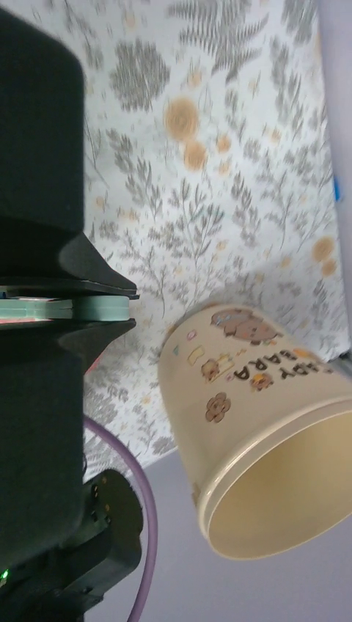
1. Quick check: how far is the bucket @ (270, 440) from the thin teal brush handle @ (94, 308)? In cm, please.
22 centimeters
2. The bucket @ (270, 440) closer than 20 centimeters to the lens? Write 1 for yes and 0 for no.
0
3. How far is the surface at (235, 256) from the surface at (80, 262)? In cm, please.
39 centimeters
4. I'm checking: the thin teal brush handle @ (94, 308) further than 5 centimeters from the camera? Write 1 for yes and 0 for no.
1
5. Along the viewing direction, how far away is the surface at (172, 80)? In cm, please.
33 centimeters
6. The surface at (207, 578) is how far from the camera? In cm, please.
50 centimeters
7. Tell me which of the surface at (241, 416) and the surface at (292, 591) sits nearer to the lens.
the surface at (241, 416)
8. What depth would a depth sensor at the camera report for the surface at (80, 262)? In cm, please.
8 centimeters
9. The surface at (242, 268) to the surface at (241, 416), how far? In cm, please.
24 centimeters
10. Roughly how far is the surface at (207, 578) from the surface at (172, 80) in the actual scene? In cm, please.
70 centimeters
